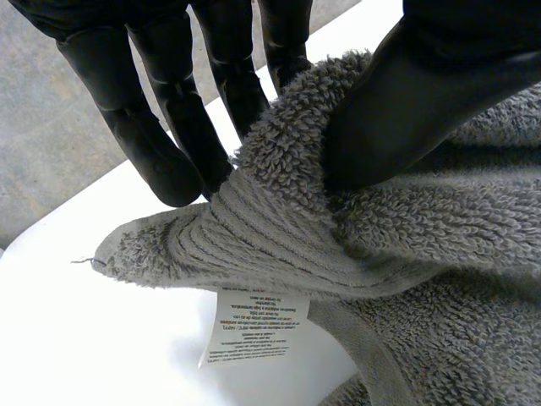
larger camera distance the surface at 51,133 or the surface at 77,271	The surface at 51,133.
